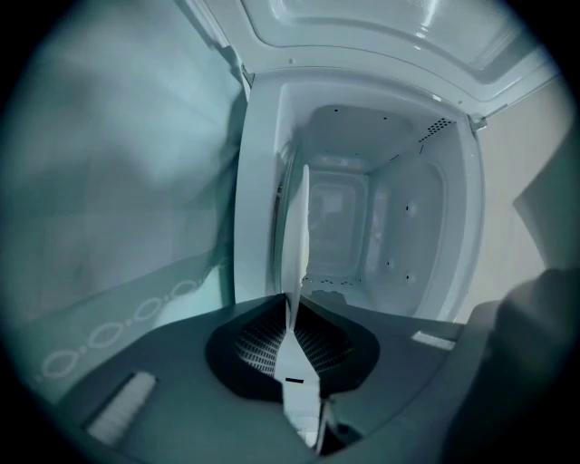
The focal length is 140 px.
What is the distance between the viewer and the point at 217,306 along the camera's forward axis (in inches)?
4.32

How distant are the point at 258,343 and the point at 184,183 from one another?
0.355 feet

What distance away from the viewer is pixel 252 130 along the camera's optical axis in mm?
77

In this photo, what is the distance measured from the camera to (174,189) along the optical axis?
0.063m

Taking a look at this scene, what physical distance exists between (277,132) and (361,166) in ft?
0.754

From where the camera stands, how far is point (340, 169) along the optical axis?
10.20 inches

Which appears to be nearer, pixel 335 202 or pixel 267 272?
pixel 267 272

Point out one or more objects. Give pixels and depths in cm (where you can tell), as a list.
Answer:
- plate (294,236)
- microwave (362,227): 28.2 cm

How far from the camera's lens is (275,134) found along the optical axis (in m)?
0.077

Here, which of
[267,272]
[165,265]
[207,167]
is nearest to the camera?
[165,265]

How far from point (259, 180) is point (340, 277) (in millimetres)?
285

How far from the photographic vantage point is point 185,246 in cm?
7.7

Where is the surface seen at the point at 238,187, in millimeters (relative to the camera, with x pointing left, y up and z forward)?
(33, 28, 84)

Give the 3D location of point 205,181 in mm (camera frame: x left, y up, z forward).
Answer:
(59, 34, 84)

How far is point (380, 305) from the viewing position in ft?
0.660

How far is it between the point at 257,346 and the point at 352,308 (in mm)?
62

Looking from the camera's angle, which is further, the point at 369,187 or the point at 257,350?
the point at 369,187

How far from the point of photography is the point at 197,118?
61 millimetres
